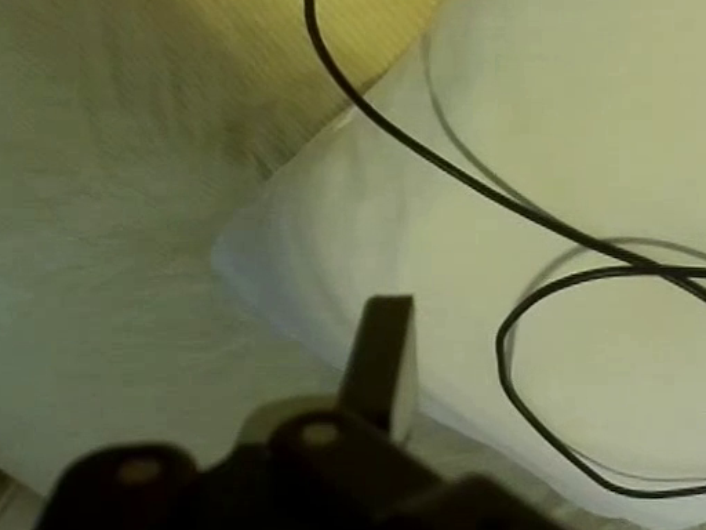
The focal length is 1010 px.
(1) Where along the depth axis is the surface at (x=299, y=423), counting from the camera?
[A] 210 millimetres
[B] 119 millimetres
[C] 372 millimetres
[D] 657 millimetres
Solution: [B] 119 millimetres
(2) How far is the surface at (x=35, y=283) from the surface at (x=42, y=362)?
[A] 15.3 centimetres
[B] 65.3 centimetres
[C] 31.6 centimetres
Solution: [A] 15.3 centimetres
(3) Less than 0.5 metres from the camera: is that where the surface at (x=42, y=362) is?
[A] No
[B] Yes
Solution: [A] No
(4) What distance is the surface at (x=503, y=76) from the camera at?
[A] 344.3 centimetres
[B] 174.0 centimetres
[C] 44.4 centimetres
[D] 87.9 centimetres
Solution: [C] 44.4 centimetres
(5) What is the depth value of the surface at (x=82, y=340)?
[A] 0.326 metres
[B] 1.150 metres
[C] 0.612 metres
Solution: [B] 1.150 metres
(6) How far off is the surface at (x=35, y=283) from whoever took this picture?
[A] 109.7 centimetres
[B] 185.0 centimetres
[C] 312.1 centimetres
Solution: [A] 109.7 centimetres
